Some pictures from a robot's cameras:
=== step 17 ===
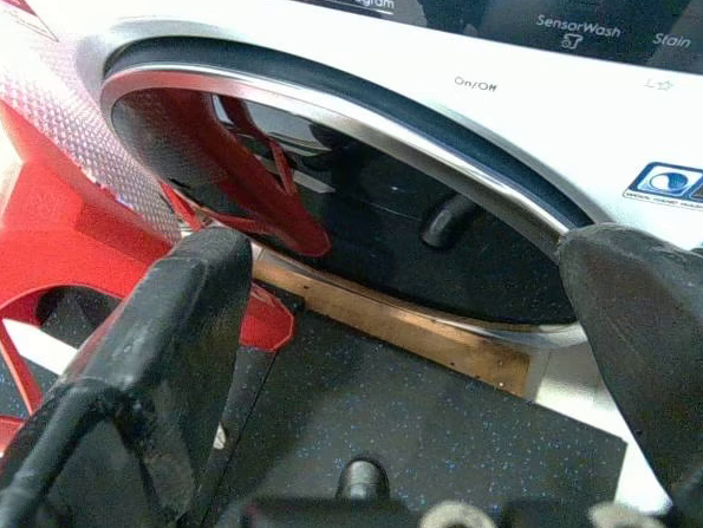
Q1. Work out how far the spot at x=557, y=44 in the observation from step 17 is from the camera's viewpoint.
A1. Approximately 15.8 cm

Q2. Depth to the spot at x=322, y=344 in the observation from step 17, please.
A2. Approximately 71.4 cm

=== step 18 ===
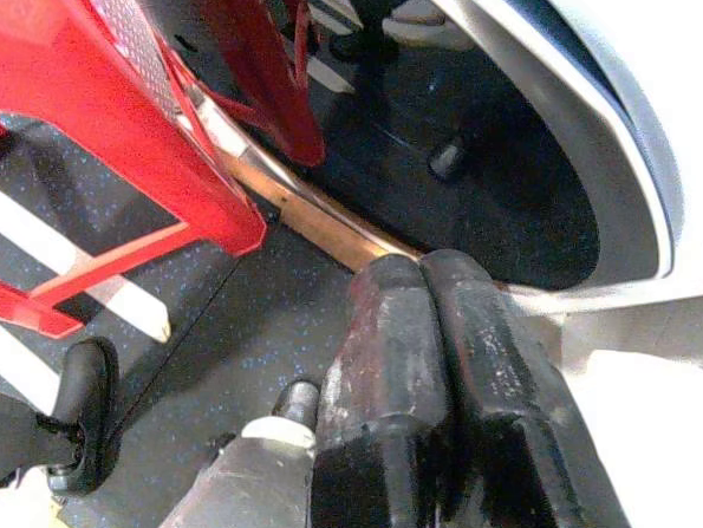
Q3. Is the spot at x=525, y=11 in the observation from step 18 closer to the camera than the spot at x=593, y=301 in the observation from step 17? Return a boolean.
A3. False

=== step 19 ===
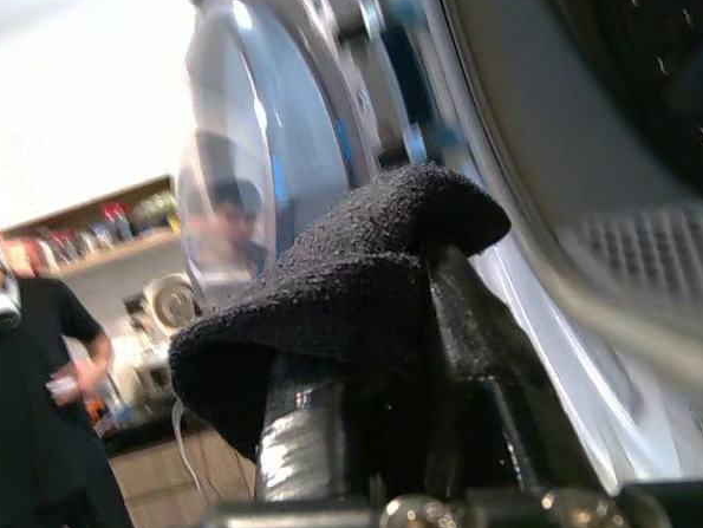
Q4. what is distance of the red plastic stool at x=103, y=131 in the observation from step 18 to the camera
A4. Approximately 35.6 cm

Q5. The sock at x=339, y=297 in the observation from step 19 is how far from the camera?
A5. Approximately 5.8 cm

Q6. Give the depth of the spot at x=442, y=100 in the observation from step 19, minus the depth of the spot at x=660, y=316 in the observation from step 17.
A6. 18.5 cm

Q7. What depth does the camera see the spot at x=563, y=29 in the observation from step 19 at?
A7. Approximately 26.5 cm

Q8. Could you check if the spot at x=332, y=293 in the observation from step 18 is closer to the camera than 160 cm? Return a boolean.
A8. True

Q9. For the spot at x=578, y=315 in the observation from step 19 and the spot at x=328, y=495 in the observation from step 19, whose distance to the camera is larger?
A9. The spot at x=578, y=315 in the observation from step 19

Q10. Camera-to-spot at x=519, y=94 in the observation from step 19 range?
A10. Approximately 25.3 cm

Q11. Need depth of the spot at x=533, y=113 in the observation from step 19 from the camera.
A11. Approximately 25.1 cm

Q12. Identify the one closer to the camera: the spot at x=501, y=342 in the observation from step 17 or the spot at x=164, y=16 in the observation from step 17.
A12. The spot at x=164, y=16 in the observation from step 17

